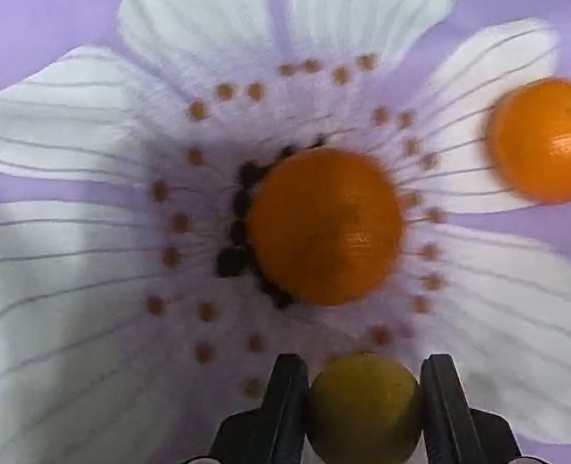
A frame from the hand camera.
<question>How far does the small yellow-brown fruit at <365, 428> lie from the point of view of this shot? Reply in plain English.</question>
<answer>10.4 centimetres, roughly.</answer>
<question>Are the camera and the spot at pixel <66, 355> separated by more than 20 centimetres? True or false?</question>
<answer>False</answer>
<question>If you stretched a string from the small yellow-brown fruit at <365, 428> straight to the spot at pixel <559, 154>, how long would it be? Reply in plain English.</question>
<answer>~11.3 centimetres</answer>
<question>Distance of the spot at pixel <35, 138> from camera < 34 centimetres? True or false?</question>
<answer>True</answer>
